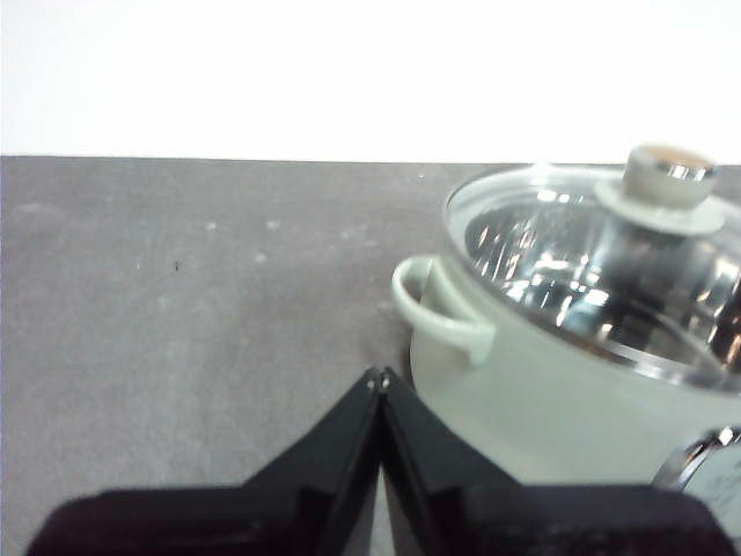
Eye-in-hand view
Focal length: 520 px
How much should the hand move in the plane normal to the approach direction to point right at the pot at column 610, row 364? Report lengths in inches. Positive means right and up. (4.0, -1.7)
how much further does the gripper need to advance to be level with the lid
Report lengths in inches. 11.5
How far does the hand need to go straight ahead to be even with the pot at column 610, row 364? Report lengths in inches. 3.4
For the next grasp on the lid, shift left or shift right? right
